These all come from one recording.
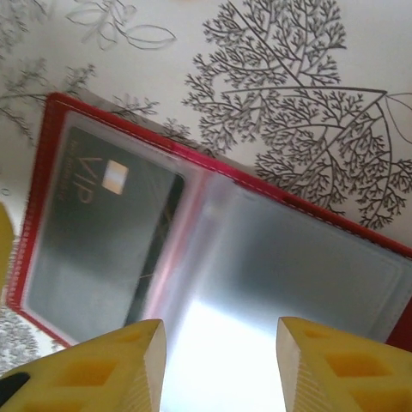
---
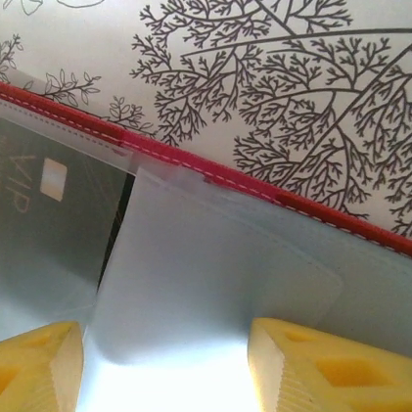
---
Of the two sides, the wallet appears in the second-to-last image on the left.
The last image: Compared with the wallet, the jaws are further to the right in the image.
